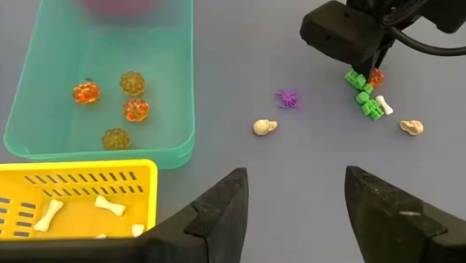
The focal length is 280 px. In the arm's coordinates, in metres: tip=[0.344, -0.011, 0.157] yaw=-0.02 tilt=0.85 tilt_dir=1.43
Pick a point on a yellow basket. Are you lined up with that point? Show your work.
Yellow basket: pixel (25, 184)
Going straight down, the gripper lands at: (254, 242)
Gap right in the picture ~ -0.175 m
Gap up in the picture ~ 0.031 m
Picture right, in the arm's axes = (cos(yaw), sin(yaw)) = (cos(-0.02), sin(-0.02)) = (1.000, -0.020)
Picture up, in the arm's axes = (-sin(yaw), cos(yaw)) = (0.020, 1.000)
Move = gap right * picture right + gap up * picture up = -0.175 * (1.000, -0.020) + 0.031 * (0.020, 1.000) = (-0.174, 0.035) m
Target = tip + move = (0.344, -0.011) + (-0.174, 0.035) = (0.170, 0.024) m
Distance to move = sqrt((-0.174)**2 + 0.035**2) = 0.177 m
Lined up (within 0.02 m)? 0.177 >= 0.02, so no
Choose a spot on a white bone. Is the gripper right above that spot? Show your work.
White bone: pixel (43, 225)
Going straight down, the gripper lands at: (254, 242)
Gap right in the picture ~ -0.169 m
Gap up in the picture ~ 0.007 m
Picture right, in the arm's axes = (cos(yaw), sin(yaw)) = (cos(-0.02), sin(-0.02)) = (1.000, -0.020)
Picture up, in the arm's axes = (-sin(yaw), cos(yaw)) = (0.020, 1.000)
Move = gap right * picture right + gap up * picture up = -0.169 * (1.000, -0.020) + 0.007 * (0.020, 1.000) = (-0.169, 0.010) m
Target = tip + move = (0.344, -0.011) + (-0.169, 0.010) = (0.175, -0.001) m
Distance to move = sqrt((-0.169)**2 + 0.010**2) = 0.169 m
Lined up (within 0.02 m)? 0.169 >= 0.02, so no
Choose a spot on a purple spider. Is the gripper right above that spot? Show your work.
Purple spider: pixel (288, 96)
Going straight down, the gripper lands at: (254, 242)
Gap right in the picture ~ 0.031 m
Gap up in the picture ~ 0.149 m
Picture right, in the arm's axes = (cos(yaw), sin(yaw)) = (cos(-0.02), sin(-0.02)) = (1.000, -0.020)
Picture up, in the arm's axes = (-sin(yaw), cos(yaw)) = (0.020, 1.000)
Move = gap right * picture right + gap up * picture up = 0.031 * (1.000, -0.020) + 0.149 * (0.020, 1.000) = (0.034, 0.148) m
Target = tip + move = (0.344, -0.011) + (0.034, 0.148) = (0.378, 0.137) m
Distance to move = sqrt(0.034**2 + 0.148**2) = 0.152 m
Lined up (within 0.02 m)? 0.152 >= 0.02, so no
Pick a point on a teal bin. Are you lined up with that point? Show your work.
Teal bin: pixel (87, 46)
Going straight down, the gripper lands at: (254, 242)
Gap right in the picture ~ -0.188 m
Gap up in the picture ~ 0.194 m
Picture right, in the arm's axes = (cos(yaw), sin(yaw)) = (cos(-0.02), sin(-0.02)) = (1.000, -0.020)
Picture up, in the arm's axes = (-sin(yaw), cos(yaw)) = (0.020, 1.000)
Move = gap right * picture right + gap up * picture up = -0.188 * (1.000, -0.020) + 0.194 * (0.020, 1.000) = (-0.184, 0.198) m
Target = tip + move = (0.344, -0.011) + (-0.184, 0.198) = (0.160, 0.187) m
Distance to move = sqrt((-0.184)**2 + 0.198**2) = 0.270 m
Lined up (within 0.02 m)? 0.270 >= 0.02, so no
